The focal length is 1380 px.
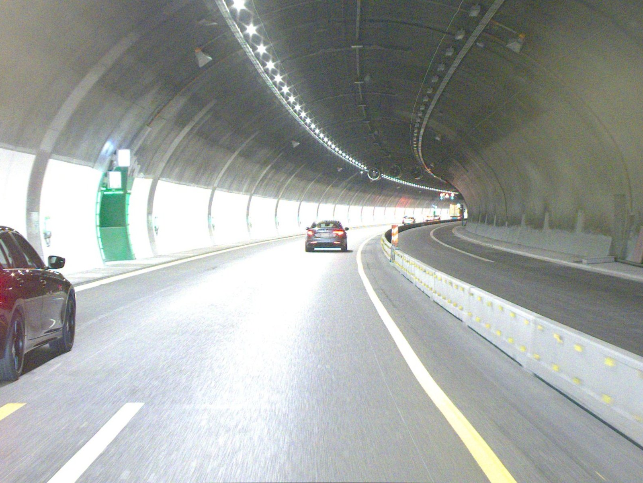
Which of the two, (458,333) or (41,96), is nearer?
(458,333)

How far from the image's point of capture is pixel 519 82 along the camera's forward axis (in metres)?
51.0

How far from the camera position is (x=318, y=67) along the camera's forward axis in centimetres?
5833

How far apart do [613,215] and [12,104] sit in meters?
26.9

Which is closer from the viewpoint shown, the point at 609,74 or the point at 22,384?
the point at 22,384

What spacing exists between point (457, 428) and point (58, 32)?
764 inches

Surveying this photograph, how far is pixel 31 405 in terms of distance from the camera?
11.1 m

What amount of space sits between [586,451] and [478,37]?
38228 mm

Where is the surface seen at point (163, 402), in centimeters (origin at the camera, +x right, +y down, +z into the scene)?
(-130, 132, 1131)

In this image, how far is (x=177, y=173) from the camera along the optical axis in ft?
184

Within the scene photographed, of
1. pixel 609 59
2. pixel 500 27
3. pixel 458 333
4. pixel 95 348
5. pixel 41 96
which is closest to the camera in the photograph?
pixel 95 348

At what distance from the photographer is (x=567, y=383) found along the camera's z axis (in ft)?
39.7

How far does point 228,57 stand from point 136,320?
2586cm

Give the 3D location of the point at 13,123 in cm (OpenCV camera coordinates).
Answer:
(-650, -247, 2902)

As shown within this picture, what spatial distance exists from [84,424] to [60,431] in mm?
382

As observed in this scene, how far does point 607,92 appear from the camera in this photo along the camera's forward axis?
4135 cm

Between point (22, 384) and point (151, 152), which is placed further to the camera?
point (151, 152)

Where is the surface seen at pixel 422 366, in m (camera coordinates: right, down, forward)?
(1.05, 1.28, 14.21)

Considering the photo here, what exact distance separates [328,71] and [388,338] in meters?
44.3

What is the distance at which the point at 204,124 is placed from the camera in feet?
178

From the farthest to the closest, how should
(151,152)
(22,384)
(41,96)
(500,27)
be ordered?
(151,152) → (500,27) → (41,96) → (22,384)

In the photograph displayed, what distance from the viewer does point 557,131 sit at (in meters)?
55.1

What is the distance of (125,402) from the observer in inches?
446
